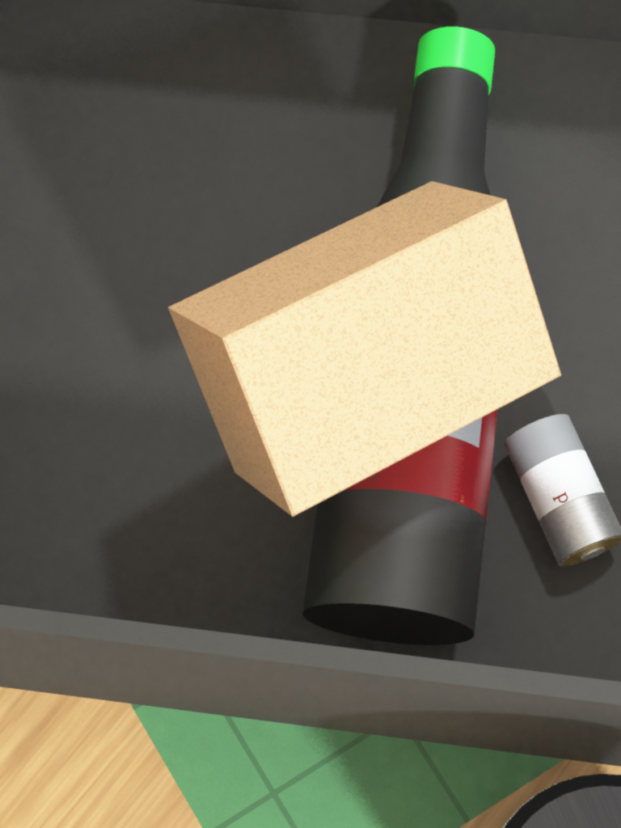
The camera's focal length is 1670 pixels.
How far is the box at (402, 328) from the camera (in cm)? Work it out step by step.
Actual span ≈ 11.3 cm
Endpoints: (213, 419), (527, 270)
Apparent span = sqrt((527 - 213)^2 + (419 - 270)^2) = 348 px
Depth = focal length * actual span / apparent span = 1670 * 11.3 / 348 = 54.2 cm
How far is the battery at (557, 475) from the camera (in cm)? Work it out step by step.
Actual span ≈ 5.3 cm
Endpoints: (534, 422), (594, 556)
Apparent span = sqrt((594 - 534)^2 + (556 - 422)^2) = 147 px
Depth = focal length * actual span / apparent span = 1670 * 5.3 / 147 = 60.2 cm
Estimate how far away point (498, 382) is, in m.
0.535
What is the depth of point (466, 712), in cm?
52.9
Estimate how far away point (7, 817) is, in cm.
59.5
